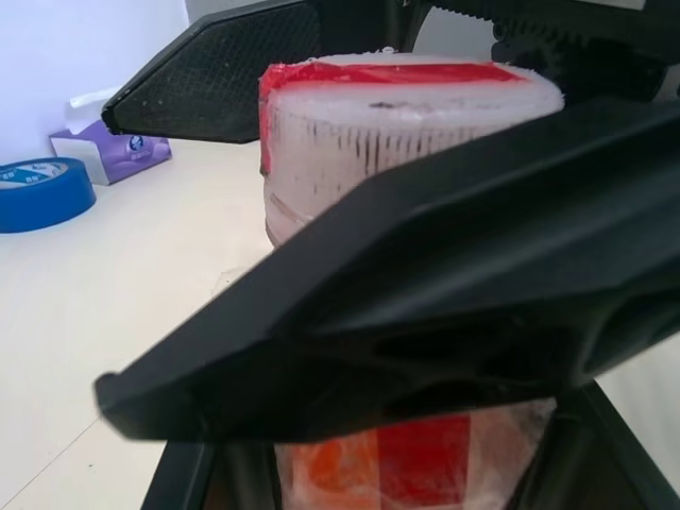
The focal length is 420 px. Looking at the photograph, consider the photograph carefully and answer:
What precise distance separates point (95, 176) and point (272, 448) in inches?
23.69

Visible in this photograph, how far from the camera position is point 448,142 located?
5.4cm

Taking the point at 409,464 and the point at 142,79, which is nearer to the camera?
the point at 409,464

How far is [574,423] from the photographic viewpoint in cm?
6.2

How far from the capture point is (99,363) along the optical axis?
0.917 ft

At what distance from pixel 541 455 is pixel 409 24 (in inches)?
3.64

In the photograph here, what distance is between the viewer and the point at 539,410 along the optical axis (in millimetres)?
63

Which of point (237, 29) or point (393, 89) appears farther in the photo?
point (237, 29)

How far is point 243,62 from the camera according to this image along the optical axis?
0.09m

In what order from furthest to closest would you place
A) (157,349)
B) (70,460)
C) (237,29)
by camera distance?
(70,460) → (237,29) → (157,349)

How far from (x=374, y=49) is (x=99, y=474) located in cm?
23.7

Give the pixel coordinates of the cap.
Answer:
(404, 116)

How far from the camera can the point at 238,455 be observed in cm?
6.3

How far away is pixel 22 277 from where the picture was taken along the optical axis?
37.5 cm

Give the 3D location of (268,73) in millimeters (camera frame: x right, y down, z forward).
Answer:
(-12, -29, 67)

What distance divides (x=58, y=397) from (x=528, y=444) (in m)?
0.28

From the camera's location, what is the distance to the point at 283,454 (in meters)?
0.07

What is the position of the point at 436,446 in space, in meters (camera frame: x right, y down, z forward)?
(0.014, 0.027, 0.060)
